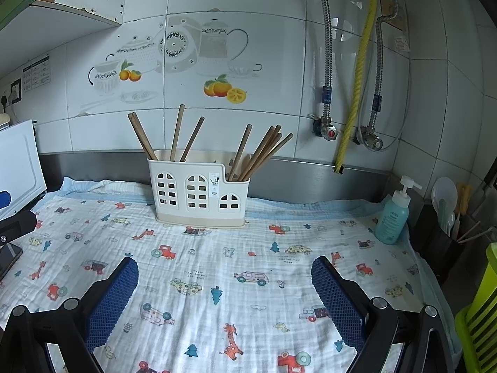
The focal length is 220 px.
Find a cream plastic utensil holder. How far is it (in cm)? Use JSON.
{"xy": [193, 193], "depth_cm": 40.6}
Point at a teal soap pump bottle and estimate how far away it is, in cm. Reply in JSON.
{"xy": [390, 226], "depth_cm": 37.9}
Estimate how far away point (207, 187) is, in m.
0.398
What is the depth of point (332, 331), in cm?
23.0
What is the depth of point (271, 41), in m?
0.386
